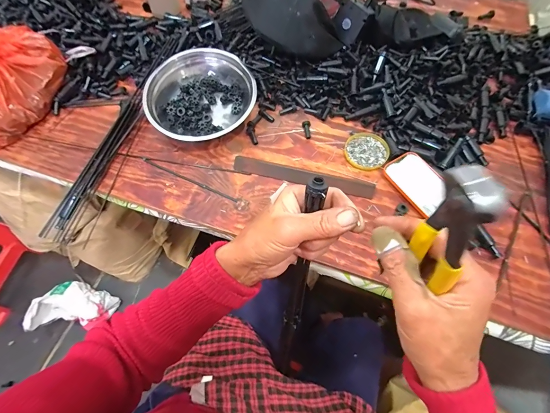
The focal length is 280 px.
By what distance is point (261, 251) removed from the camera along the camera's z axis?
0.824 ft

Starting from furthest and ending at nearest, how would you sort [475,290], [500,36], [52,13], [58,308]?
[58,308] > [52,13] > [500,36] > [475,290]

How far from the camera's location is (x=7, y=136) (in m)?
0.582

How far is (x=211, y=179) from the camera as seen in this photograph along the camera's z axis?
54.7 centimetres

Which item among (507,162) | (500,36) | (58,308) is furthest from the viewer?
(58,308)

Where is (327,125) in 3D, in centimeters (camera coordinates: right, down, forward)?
(11.4, -17.6, 60.8)

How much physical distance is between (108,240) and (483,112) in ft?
3.816

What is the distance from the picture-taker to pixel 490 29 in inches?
28.57

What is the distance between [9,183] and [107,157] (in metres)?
0.485

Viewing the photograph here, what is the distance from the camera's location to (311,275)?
3.728ft

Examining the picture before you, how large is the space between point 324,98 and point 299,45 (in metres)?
0.150

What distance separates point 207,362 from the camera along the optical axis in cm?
50.4

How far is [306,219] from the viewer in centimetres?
24.4

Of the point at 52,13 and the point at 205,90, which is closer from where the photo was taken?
the point at 205,90

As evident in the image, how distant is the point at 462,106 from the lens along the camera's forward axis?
0.584 m

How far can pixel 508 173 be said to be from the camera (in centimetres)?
53.4

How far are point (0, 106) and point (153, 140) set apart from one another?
31.5 cm

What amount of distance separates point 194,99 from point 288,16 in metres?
0.276

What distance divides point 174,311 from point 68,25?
0.867m

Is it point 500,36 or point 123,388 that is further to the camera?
point 500,36

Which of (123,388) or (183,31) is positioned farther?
(183,31)

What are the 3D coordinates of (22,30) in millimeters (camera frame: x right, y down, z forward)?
(-577, -403, 630)

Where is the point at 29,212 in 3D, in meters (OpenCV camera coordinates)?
(-0.763, 0.019, 0.863)
